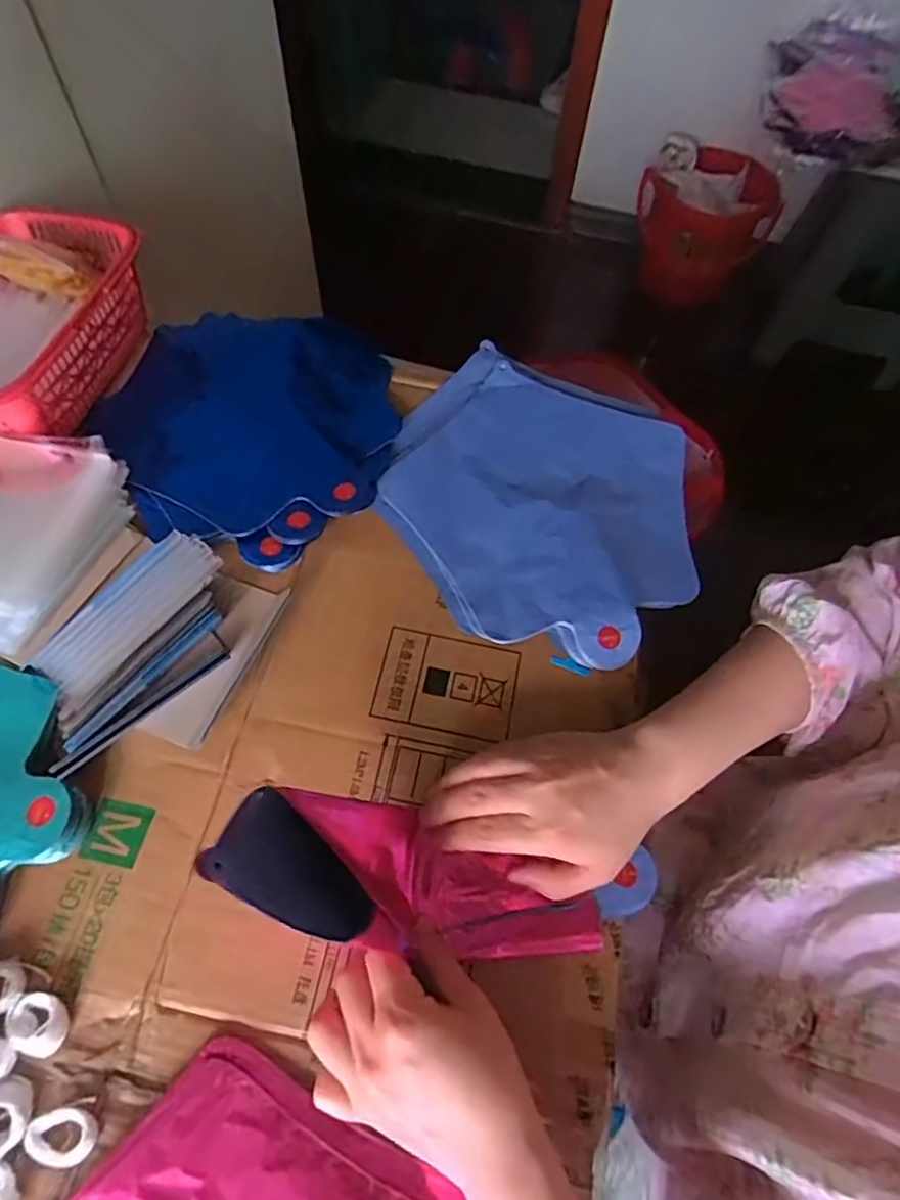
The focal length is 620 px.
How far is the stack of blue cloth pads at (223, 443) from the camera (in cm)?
48.8
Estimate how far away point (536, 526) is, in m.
0.473
